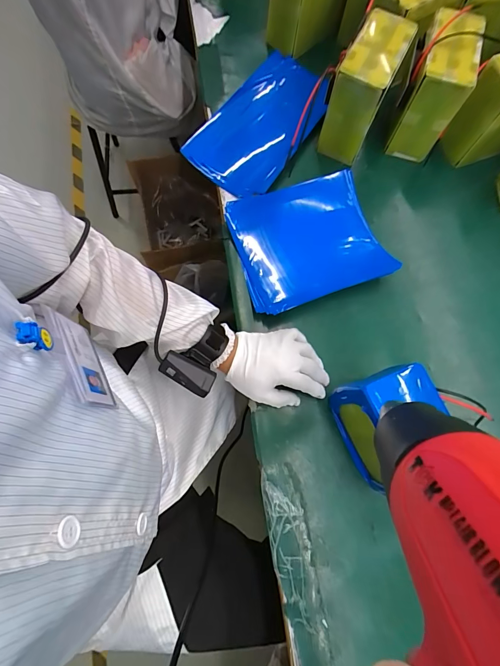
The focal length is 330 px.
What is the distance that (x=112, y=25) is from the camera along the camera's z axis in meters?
0.716

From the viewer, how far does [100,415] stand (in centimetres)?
30.4

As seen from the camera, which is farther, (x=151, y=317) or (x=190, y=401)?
(x=190, y=401)

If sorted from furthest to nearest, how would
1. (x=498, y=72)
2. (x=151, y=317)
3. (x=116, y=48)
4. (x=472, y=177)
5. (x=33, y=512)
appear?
(x=116, y=48) → (x=472, y=177) → (x=498, y=72) → (x=151, y=317) → (x=33, y=512)

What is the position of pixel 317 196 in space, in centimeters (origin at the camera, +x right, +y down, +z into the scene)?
(10.6, -21.5, 52.3)

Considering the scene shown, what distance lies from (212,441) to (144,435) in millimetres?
185

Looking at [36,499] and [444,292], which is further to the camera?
[444,292]

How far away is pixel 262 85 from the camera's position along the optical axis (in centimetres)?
61.0

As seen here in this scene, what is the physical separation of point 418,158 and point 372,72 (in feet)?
0.636

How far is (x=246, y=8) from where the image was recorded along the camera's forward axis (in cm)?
65.5

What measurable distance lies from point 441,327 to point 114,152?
1424 millimetres

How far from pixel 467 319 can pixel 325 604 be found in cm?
46.1

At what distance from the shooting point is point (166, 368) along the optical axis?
16.73 inches

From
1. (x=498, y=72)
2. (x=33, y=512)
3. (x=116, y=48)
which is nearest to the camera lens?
(x=33, y=512)

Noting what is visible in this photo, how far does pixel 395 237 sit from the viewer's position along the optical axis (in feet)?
1.857

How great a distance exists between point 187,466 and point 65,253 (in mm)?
338

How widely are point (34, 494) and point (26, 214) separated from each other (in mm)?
214

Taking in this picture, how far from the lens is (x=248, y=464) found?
4.463 ft

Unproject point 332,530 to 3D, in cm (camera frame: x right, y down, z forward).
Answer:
(11.0, 26.4, 44.5)

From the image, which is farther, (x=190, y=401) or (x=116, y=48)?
(x=116, y=48)

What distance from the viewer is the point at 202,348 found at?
43.8 centimetres

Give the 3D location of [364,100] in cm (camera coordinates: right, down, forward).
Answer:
(16.3, -33.1, 47.3)

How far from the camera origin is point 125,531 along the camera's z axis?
0.300 meters
